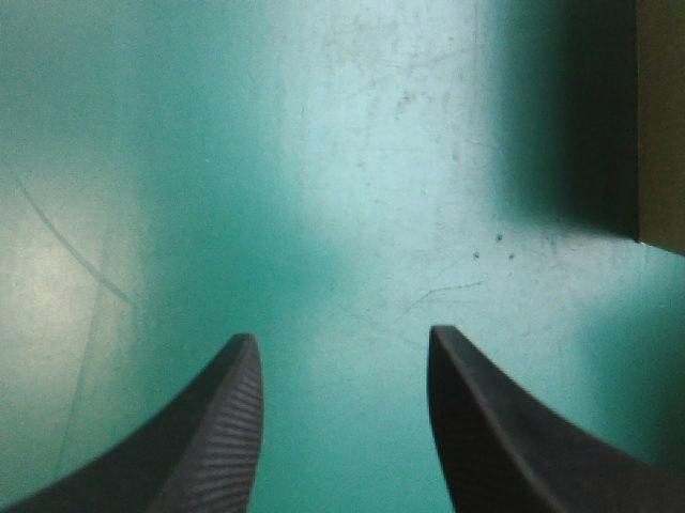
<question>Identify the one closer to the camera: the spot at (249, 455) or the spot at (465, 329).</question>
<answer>spot at (249, 455)</answer>
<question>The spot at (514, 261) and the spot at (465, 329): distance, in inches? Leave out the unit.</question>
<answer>1.6</answer>
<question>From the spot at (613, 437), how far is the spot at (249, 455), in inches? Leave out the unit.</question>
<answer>9.0</answer>
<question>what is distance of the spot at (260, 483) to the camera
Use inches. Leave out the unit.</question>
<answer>9.6</answer>
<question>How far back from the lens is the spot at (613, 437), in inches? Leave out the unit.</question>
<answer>10.4</answer>
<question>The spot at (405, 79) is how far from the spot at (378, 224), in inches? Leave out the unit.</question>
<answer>2.7</answer>
